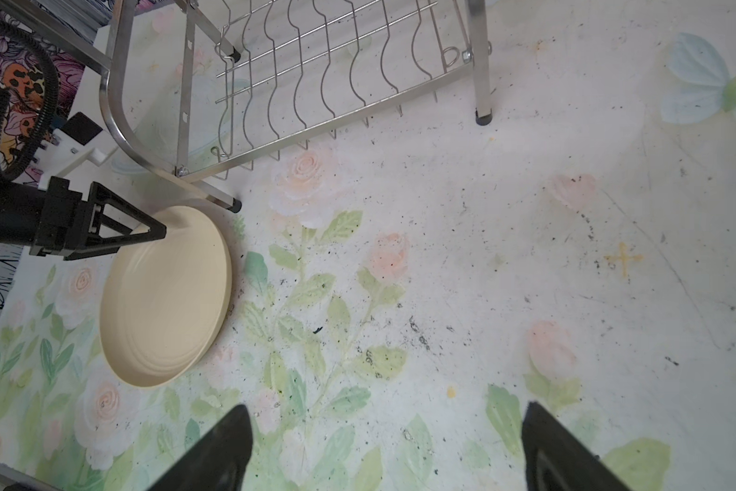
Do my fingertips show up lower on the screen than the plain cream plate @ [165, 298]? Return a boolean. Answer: True.
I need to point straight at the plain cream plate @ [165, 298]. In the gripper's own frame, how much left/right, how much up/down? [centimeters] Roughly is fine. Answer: Left 27 cm / down 15 cm.
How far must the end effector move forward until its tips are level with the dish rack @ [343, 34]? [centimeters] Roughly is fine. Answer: 41 cm.
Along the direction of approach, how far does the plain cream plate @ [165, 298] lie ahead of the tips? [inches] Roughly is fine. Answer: 10 in.
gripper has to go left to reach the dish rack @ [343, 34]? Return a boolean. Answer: True
